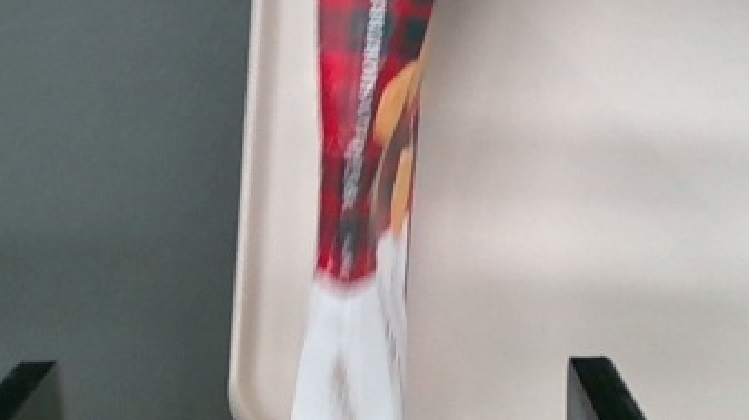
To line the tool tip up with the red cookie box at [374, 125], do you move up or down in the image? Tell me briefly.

Needs to go up.

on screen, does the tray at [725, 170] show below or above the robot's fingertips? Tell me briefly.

In the picture, the tray at [725, 170] is above the robot's fingertips.

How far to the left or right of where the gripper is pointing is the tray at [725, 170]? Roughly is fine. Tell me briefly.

Around 17 cm to the right.

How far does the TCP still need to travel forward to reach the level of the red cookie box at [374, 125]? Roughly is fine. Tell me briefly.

Around 10 cm to go.

